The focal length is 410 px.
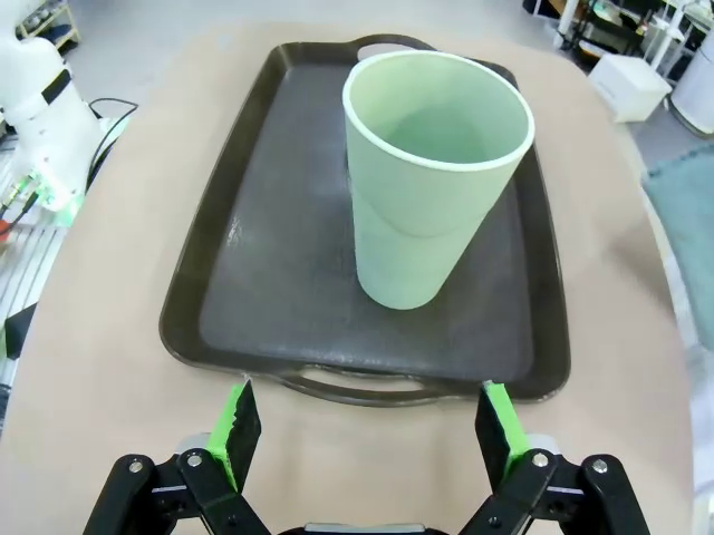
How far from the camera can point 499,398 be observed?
0.391 feet

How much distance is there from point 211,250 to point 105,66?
8.446ft

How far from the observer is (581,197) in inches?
13.93

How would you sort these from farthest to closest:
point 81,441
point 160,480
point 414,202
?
1. point 81,441
2. point 414,202
3. point 160,480

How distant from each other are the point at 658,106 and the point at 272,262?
9.063 ft

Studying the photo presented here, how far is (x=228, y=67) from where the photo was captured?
17.34 inches

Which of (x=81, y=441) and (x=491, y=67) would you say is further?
(x=491, y=67)

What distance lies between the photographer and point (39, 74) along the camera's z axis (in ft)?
1.14

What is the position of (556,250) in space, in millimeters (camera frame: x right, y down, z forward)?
(155, -21, 299)

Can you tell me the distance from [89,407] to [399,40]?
0.52m

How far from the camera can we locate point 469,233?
205 mm

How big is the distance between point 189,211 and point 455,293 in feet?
0.77

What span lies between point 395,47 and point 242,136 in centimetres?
24.4

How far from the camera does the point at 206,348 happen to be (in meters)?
0.27

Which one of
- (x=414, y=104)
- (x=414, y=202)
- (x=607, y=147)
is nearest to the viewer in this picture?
(x=414, y=202)

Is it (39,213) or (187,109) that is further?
(39,213)

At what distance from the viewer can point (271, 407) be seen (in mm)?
258

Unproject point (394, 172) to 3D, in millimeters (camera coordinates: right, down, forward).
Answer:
(13, -42, 158)

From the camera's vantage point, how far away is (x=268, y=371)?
256 mm

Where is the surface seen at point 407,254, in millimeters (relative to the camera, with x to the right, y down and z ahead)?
(24, -12, 216)

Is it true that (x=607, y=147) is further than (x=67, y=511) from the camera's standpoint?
Yes

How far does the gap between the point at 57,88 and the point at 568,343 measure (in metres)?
0.64

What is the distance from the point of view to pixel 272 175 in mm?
346
